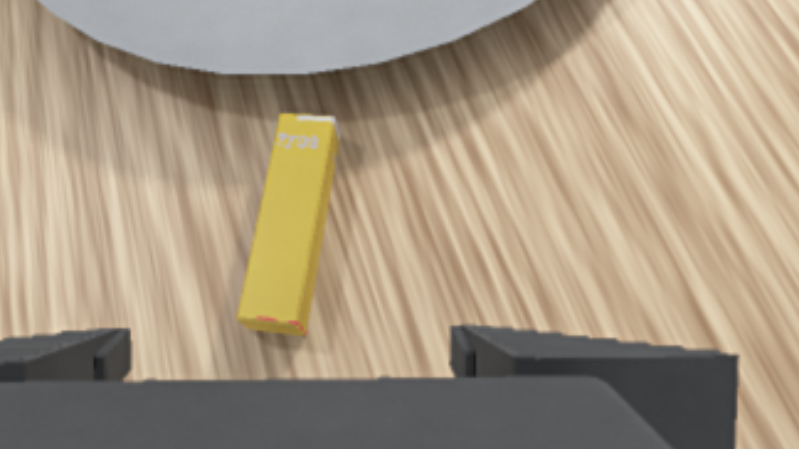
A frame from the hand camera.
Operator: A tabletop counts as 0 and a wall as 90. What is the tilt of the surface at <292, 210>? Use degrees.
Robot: 0°
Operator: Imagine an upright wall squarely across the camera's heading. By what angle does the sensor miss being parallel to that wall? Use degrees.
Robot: 70°
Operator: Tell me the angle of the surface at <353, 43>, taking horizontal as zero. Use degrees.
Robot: 15°
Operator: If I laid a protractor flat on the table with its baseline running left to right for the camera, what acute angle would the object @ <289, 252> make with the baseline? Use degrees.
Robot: 83°
